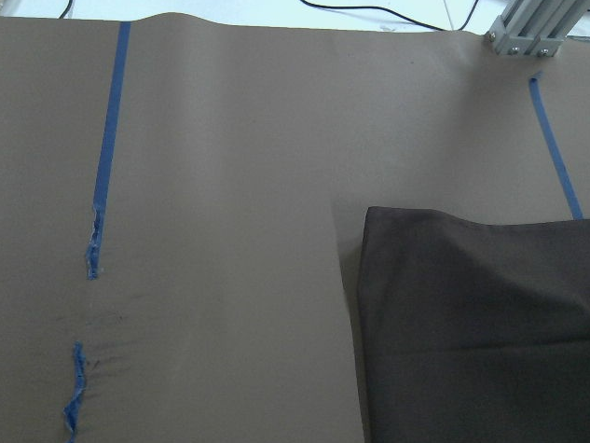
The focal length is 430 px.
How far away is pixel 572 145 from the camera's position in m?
0.411

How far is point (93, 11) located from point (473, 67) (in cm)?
47.0

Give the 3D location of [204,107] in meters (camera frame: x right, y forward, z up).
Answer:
(-0.080, 0.383, 0.100)

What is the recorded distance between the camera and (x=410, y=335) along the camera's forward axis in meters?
0.315

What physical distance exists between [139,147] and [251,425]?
23.2 cm

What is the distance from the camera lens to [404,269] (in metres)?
0.337

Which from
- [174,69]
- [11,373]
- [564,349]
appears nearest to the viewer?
[11,373]

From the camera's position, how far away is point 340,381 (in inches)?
11.75

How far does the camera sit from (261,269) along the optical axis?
0.326 meters

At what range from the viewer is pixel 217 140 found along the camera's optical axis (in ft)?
1.215

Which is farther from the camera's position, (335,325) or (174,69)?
(174,69)

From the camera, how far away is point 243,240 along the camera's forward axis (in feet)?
1.098

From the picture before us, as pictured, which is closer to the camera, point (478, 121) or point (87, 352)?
point (87, 352)

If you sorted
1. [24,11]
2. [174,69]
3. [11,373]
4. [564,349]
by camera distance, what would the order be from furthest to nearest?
[24,11], [174,69], [564,349], [11,373]

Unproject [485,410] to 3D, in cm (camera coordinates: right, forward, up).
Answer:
(13.1, 29.8, -13.1)

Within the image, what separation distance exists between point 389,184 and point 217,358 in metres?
0.198

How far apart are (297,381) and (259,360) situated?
0.030 meters

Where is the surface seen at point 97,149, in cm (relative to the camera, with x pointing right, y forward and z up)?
(-16.1, 35.4, 5.9)

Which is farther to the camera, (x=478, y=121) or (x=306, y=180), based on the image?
(x=478, y=121)

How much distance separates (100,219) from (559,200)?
0.386 metres

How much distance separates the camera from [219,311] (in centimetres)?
30.9

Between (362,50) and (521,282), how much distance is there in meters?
0.261

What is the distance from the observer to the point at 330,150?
37.9 cm
